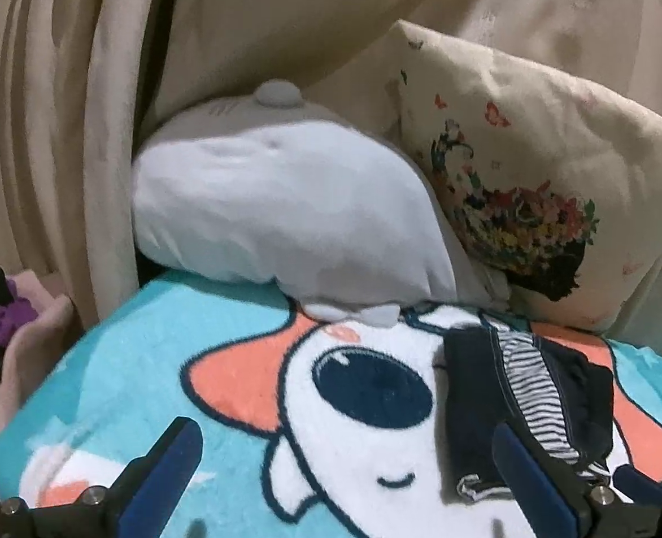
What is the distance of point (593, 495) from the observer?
53 mm

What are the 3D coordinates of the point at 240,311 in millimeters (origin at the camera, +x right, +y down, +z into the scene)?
(-93, 42, 348)

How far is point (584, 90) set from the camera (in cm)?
23.2

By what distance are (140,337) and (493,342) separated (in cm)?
32.1

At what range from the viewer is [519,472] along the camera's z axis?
7.9 cm

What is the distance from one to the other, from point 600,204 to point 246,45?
40.2 cm

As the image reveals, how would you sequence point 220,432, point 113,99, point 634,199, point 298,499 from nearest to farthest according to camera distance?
point 298,499 < point 220,432 < point 634,199 < point 113,99

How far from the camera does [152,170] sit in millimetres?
349

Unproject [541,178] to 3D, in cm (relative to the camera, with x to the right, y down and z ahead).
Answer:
(19.7, -9.3, 27.9)

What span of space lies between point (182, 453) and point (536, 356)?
272 mm

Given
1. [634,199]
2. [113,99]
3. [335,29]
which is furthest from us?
[335,29]

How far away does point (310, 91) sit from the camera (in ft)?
1.468

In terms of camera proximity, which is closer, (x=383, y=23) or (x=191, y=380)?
(x=191, y=380)

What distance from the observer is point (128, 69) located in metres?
0.287

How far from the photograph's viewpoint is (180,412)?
0.223 metres

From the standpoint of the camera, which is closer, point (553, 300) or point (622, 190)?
point (622, 190)

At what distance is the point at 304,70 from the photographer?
41.2 cm

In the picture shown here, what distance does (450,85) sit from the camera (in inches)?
10.95

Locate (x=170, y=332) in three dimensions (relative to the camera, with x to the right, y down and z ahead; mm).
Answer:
(-152, 55, 300)

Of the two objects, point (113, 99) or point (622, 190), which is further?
point (113, 99)

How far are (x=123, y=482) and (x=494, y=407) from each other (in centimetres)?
23.5

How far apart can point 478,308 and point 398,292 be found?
4.56 inches

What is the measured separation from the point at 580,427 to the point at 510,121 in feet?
0.871
